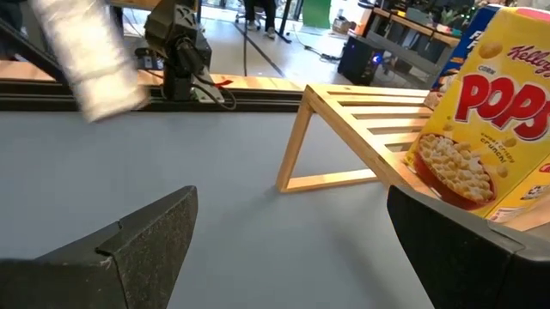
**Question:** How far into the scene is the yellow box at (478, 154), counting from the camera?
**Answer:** ~18 centimetres

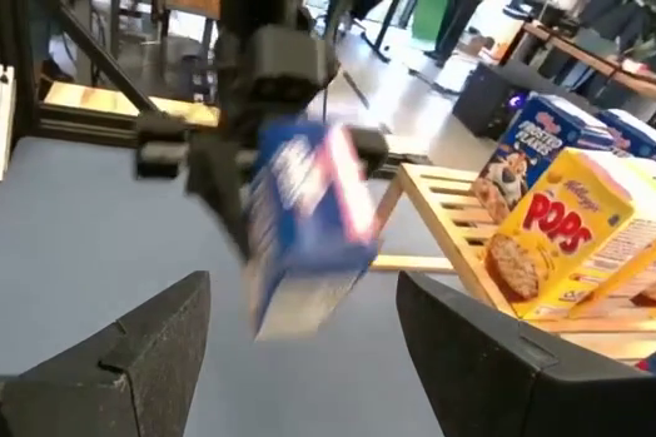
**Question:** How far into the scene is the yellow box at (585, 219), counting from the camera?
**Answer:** ~28 centimetres

